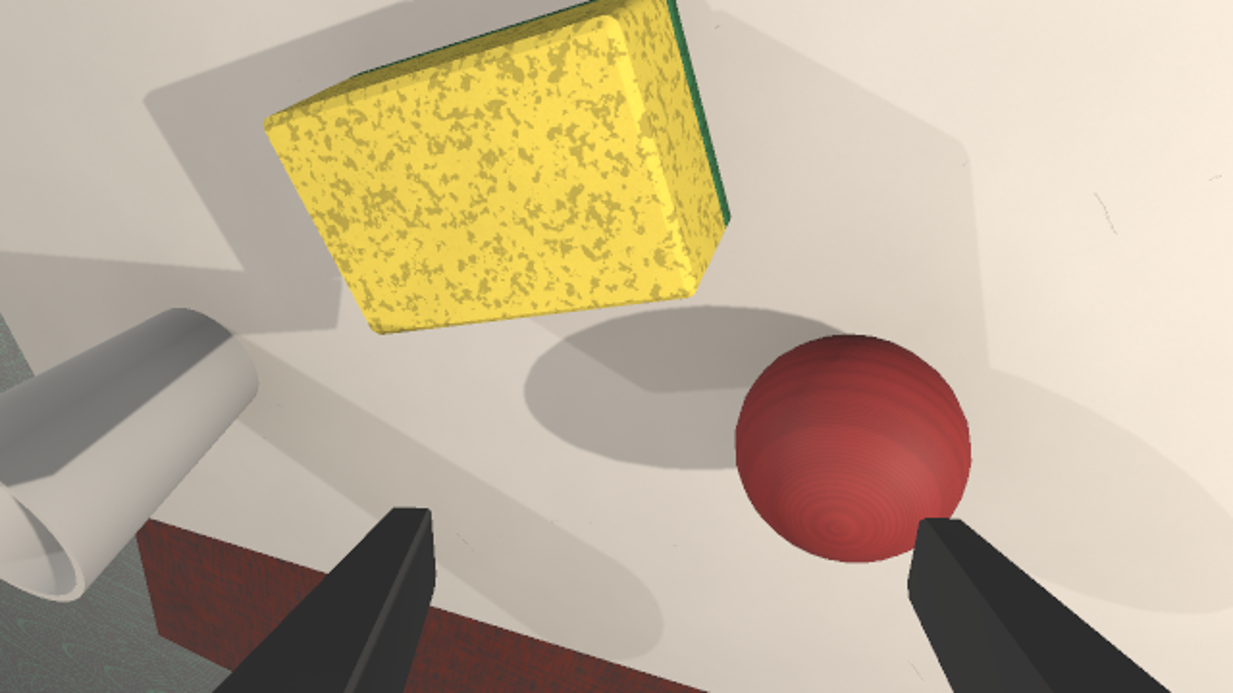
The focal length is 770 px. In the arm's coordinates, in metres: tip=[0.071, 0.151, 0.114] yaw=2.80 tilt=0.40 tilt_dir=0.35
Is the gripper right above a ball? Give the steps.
Ball: pixel (852, 447)
Going straight down, the gripper lands at: (783, 229)
Offset right in the image: about 0.025 m
Offset up in the image: about -0.024 m
Image right, in the arm's axes = (cos(yaw), sin(yaw)) = (cos(2.80), sin(2.80)) = (-0.942, 0.335)
Image up, in the arm's axes = (-sin(yaw), cos(yaw)) = (-0.335, -0.942)
Move = offset right * image right + offset up * image up = 0.025 * (-0.942, 0.335) + (-0.024) * (-0.335, -0.942) = (-0.016, 0.031) m
Target = tip + move = (0.071, 0.151) + (-0.016, 0.031) = (0.055, 0.182) m
Length of the move = sqrt((-0.016)^2 + 0.031^2) = 0.035 m
Lined up (within 0.02 m)? 0.035 >= 0.02, so no
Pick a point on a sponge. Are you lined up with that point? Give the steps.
Sponge: pixel (515, 172)
Going straight down, the gripper lands at: (783, 229)
Offset right in the image: about -0.056 m
Offset up in the image: about 0.024 m
Image right, in the arm's axes = (cos(yaw), sin(yaw)) = (cos(2.80), sin(2.80)) = (-0.942, 0.335)
Image up, in the arm's axes = (-sin(yaw), cos(yaw)) = (-0.335, -0.942)
Move = offset right * image right + offset up * image up = -0.056 * (-0.942, 0.335) + 0.024 * (-0.335, -0.942) = (0.045, -0.041) m
Target = tip + move = (0.071, 0.151) + (0.045, -0.041) = (0.116, 0.110) m
Length of the move = sqrt(0.045^2 + (-0.041)^2) = 0.061 m
Lined up (within 0.02 m)? 0.061 >= 0.02, so no
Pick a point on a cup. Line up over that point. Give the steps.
Cup: pixel (110, 445)
Going straight down, the gripper lands at: (783, 229)
Offset right in the image: about -0.190 m
Offset up in the image: about -0.080 m
Image right, in the arm's axes = (cos(yaw), sin(yaw)) = (cos(2.80), sin(2.80)) = (-0.942, 0.335)
Image up, in the arm's axes = (-sin(yaw), cos(yaw)) = (-0.335, -0.942)
Move = offset right * image right + offset up * image up = -0.190 * (-0.942, 0.335) + (-0.080) * (-0.335, -0.942) = (0.206, 0.012) m
Target = tip + move = (0.071, 0.151) + (0.206, 0.012) = (0.277, 0.163) m
Length of the move = sqrt(0.206^2 + 0.012^2) = 0.206 m
Lined up before moving (within 0.02 m)? 0.206 >= 0.02, so no
